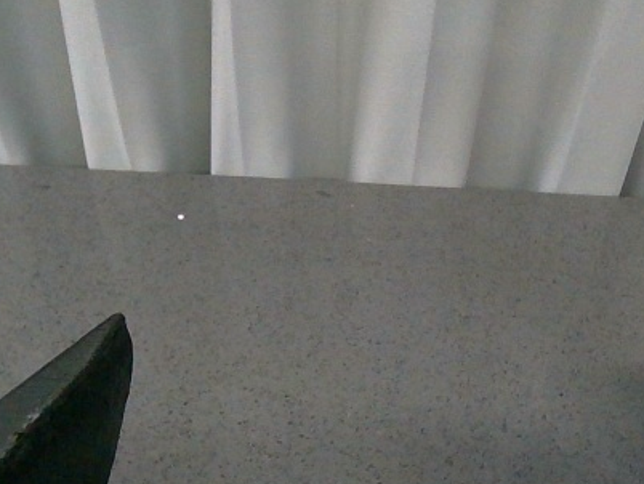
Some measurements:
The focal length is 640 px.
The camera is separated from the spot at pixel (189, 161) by 0.73 m.
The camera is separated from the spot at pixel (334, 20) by 0.61 m.
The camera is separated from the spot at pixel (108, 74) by 0.61 m.
